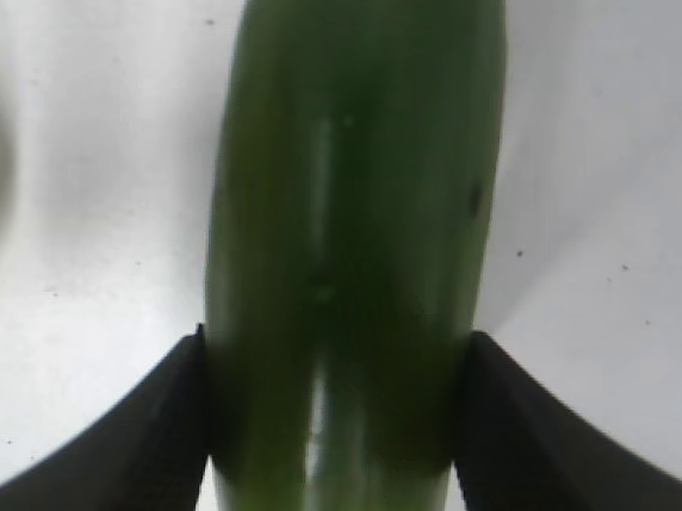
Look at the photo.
From this vantage point, how far off is the point at [631, 344]?
a) 20 cm b) 9 cm c) 13 cm d) 29 cm
Answer:
c
How much distance lies between the point at [513, 297] and the point at [17, 86], point to point?
a) 1 cm b) 2 cm c) 5 cm d) 11 cm
Answer:
d
Need to know the nearer one: the point at [260, 509] or the point at [513, 297].
a) the point at [260, 509] b) the point at [513, 297]
Answer:
a
What's the camera depth reading for the point at [17, 86]?
a) 54 cm b) 11 cm c) 32 cm d) 19 cm
Answer:
b
What distance is the point at [644, 159] from the camera at?
a) 11 cm b) 39 cm c) 21 cm
Answer:
a
